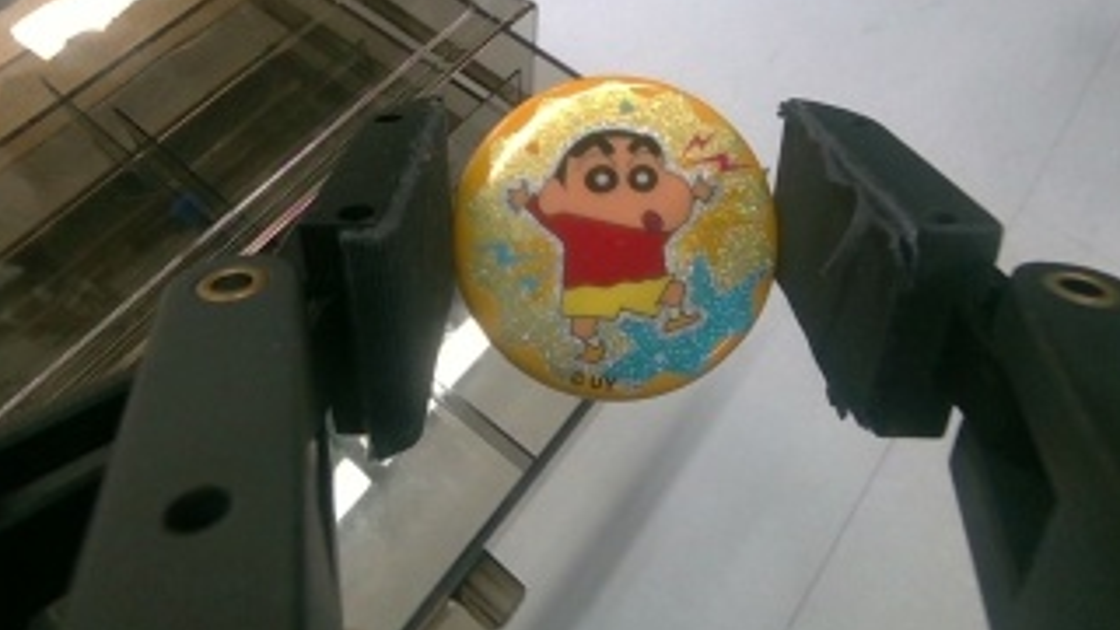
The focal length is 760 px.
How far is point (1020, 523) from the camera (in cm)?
6.3
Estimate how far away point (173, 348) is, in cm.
6.1
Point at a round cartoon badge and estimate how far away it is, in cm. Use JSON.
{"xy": [610, 204], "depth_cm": 9.2}
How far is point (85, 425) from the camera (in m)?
0.065
